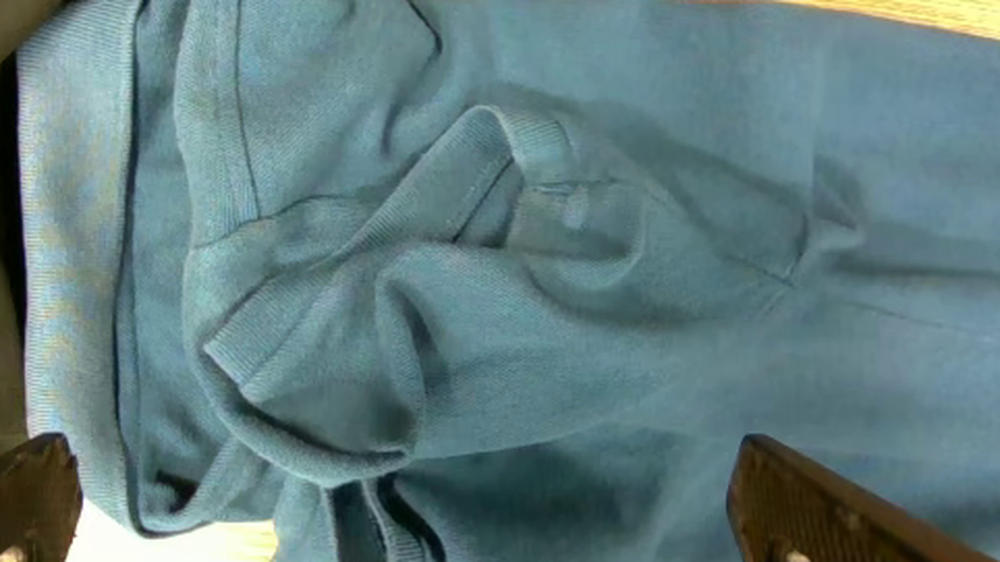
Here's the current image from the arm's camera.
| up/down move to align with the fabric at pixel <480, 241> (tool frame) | Down 38 mm. |
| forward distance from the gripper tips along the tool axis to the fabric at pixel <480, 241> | 144 mm. |
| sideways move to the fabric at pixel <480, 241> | Right 25 mm. |
